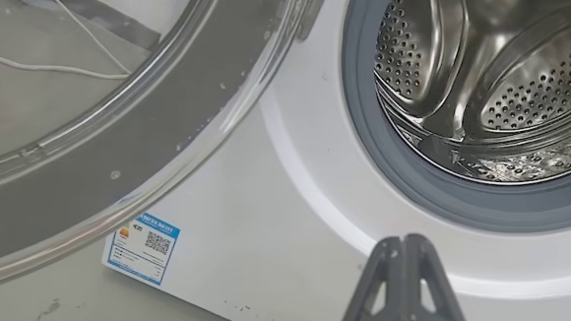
- In this image, is the surface at 489,77 over 40 centimeters away from the camera?
- yep
- Distance of the surface at 202,207 from the lens? Measure in centimeters. Reply in plain English.
- 55.9 centimeters.
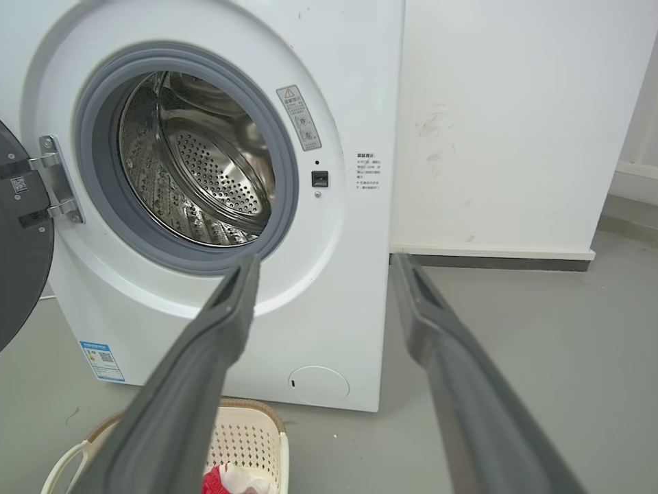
- In this image, is the surface at 75,192 over 34 centimeters away from the camera?
- yep
- Distance of the surface at 502,101 from the lens? Measure in centimeters. Reply in plain English.
- 88.4 centimeters.
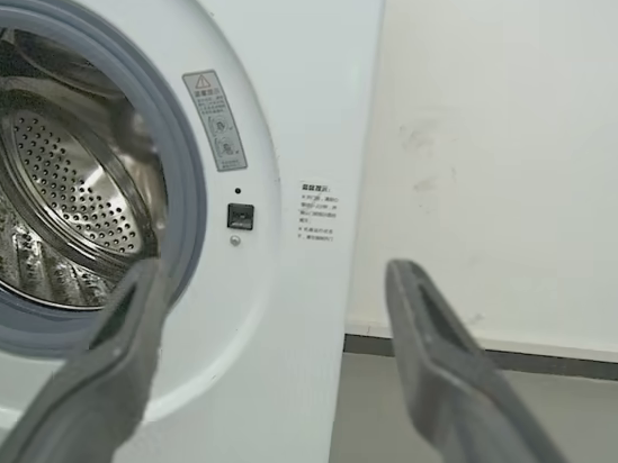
- In this image, is the surface at 442,241 over 70 centimeters away from the camera?
- yep
- Distance of the surface at 391,90 from the lens? Measure in centimeters. Reply in plain English.
- 96.7 centimeters.
